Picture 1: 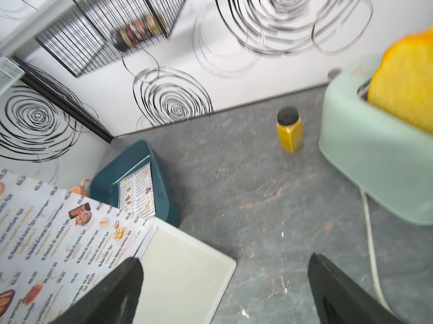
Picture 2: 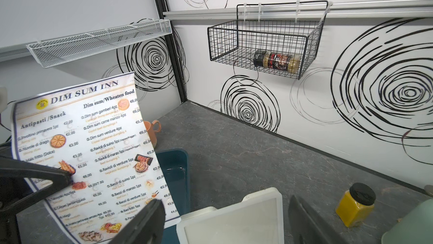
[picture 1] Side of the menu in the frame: left.
